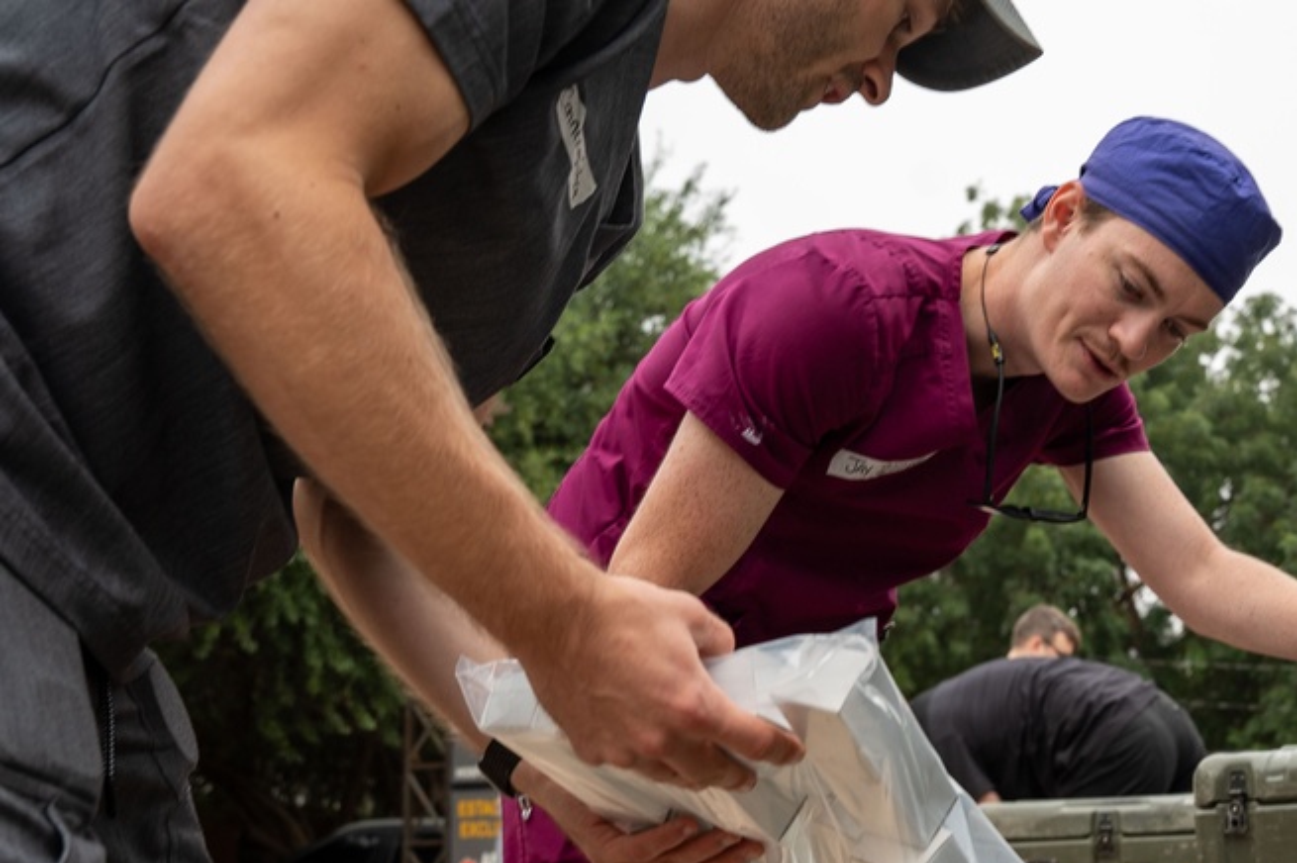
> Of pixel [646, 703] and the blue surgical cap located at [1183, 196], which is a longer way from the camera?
blue surgical cap located at [1183, 196]
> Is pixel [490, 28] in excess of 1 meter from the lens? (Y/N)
Y.
